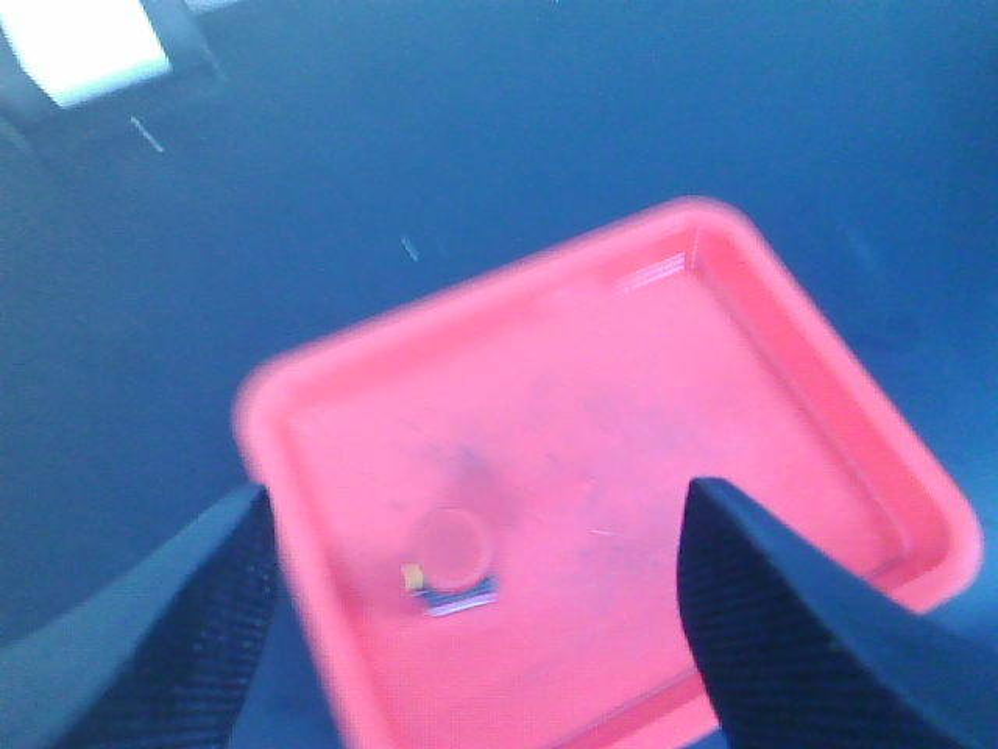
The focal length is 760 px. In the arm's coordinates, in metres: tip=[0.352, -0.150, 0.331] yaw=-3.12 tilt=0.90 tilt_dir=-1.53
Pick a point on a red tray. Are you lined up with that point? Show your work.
Red tray: pixel (549, 398)
Spot straight below the gripper: (480, 705)
Gap right in the image ≈ 0.043 m
Gap up in the image ≈ 0.171 m
Image right, in the arm's axes = (cos(yaw), sin(yaw)) = (cos(-3.12), sin(-3.12)) = (-1.000, -0.022)
Image up, in the arm's axes = (-sin(yaw), cos(yaw)) = (0.022, -1.000)
Move = gap right * image right + gap up * image up = 0.043 * (-1.000, -0.022) + 0.171 * (0.022, -1.000) = (-0.039, -0.172) m
Target = tip + move = (0.352, -0.150) + (-0.039, -0.172) = (0.313, -0.322) m
Length of the move = sqrt((-0.039)^2 + (-0.172)^2) = 0.176 m
Lined up (within 0.02 m)? 0.176 >= 0.02, so no
